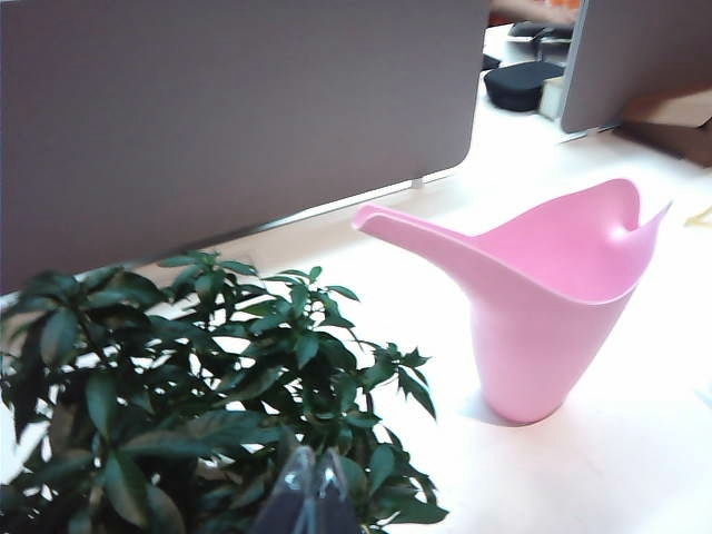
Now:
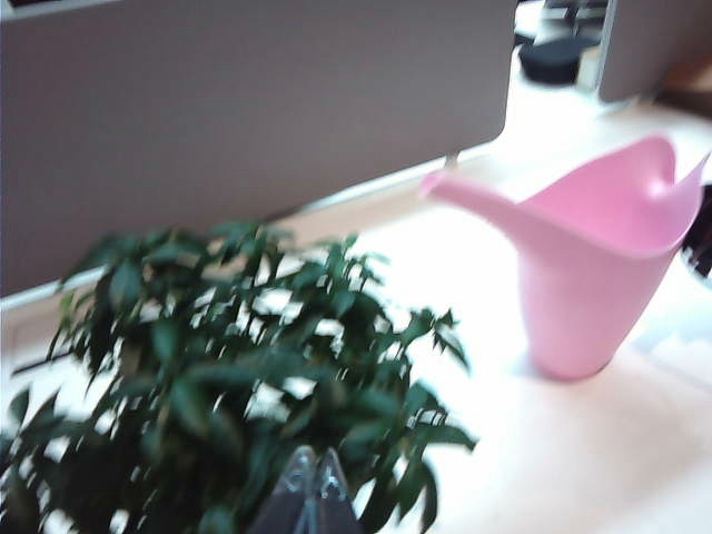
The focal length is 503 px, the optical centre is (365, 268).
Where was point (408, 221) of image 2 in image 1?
[374, 243]
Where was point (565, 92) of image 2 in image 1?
[529, 118]
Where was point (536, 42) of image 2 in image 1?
[502, 65]
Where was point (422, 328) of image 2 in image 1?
[385, 372]
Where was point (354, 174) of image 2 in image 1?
[320, 192]
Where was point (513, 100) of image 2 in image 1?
[478, 125]
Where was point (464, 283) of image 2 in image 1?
[428, 308]
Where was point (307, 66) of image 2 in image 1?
[274, 82]
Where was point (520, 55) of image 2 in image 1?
[485, 80]
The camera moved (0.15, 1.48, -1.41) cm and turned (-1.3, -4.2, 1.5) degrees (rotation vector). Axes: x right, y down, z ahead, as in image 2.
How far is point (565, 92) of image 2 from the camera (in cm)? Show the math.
In image 1: (529, 118)
Lens distortion: small
With the camera's turn undone = (529, 118) rotated by (1.3, 4.2, -1.5) degrees = (568, 96)
Parallax in y = 96 - 92 = 4 px, too small to triangulate
Estimated depth ≈ 105.4 cm
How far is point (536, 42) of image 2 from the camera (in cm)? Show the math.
In image 1: (502, 65)
Lens distortion: small
With the camera's turn undone = (502, 65) rotated by (1.3, 4.2, -1.5) degrees = (538, 43)
Parallax in x = 538 - 536 = 2 px, too small to triangulate
Estimated depth ≈ 115.3 cm
